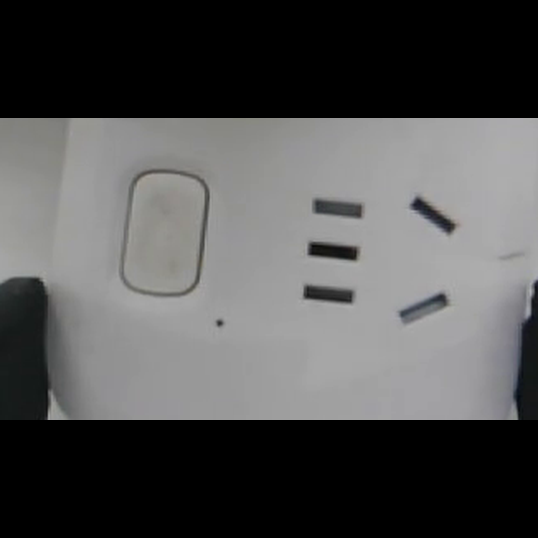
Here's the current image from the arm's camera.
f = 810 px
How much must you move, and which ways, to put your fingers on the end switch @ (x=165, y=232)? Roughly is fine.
Left by 2 cm, up by 2 cm, forward by 0 cm
